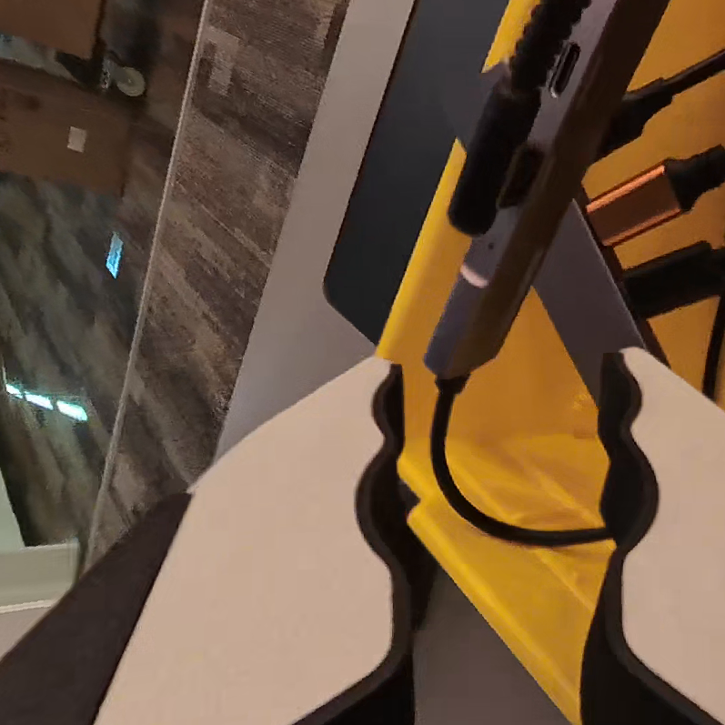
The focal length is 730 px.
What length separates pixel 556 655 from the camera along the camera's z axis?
0.487ft

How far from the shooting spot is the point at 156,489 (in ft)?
8.91

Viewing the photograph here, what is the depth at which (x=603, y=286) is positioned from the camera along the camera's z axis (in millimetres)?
161

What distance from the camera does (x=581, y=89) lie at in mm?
119

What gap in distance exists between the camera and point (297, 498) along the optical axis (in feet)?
0.31

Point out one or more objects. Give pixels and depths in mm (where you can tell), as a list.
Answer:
- dark mat (414, 105): 373 mm
- grey usb hub (593, 30)
- black cable plug (485, 153)

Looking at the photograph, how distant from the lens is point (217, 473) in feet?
0.33

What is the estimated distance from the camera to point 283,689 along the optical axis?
7.0cm
